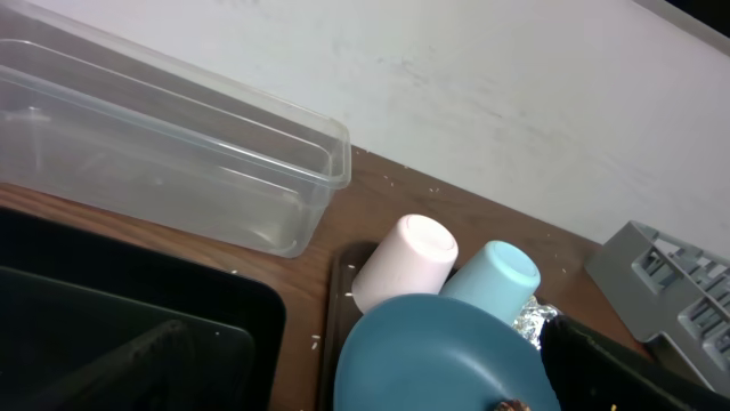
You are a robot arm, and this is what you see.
1. Were the blue cup moved across to the gripper's other side, would it appear right of the gripper in the image?
no
2. Would the centre of the photo get closer to the blue cup if the blue cup were nudged slightly rightward?
no
